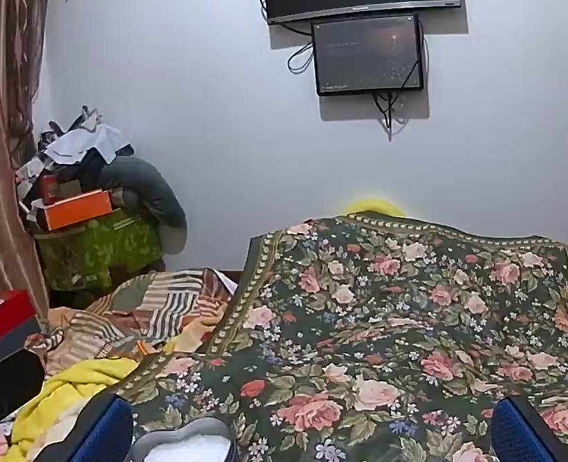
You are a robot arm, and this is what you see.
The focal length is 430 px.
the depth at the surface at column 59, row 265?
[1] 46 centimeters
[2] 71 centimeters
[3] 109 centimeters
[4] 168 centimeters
4
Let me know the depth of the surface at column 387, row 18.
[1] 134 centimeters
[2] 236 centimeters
1
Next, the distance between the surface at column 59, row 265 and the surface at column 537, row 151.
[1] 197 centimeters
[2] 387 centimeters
1
